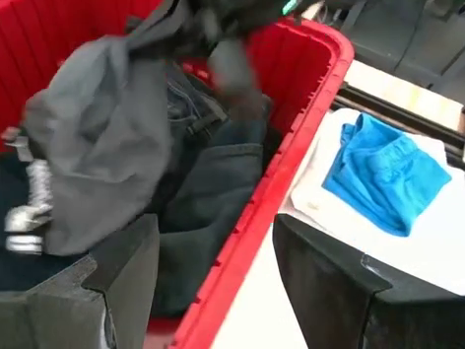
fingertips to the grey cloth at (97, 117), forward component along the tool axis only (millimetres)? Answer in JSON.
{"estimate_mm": 194}
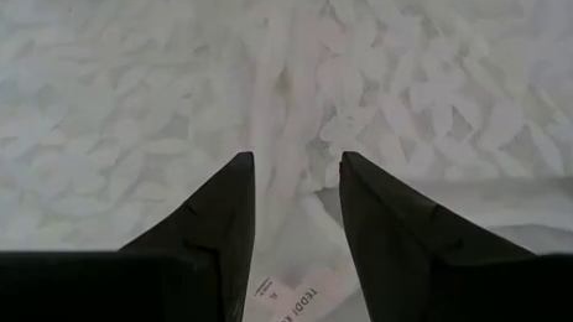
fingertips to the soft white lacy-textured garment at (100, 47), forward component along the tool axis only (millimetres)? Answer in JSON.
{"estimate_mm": 112}
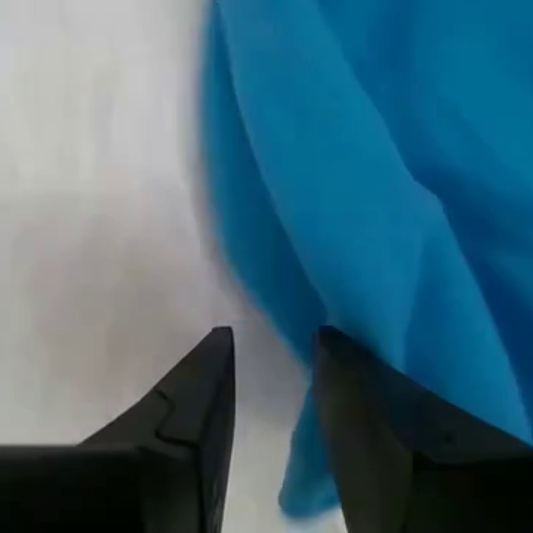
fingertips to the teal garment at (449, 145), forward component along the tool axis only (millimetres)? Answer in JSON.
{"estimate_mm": 61}
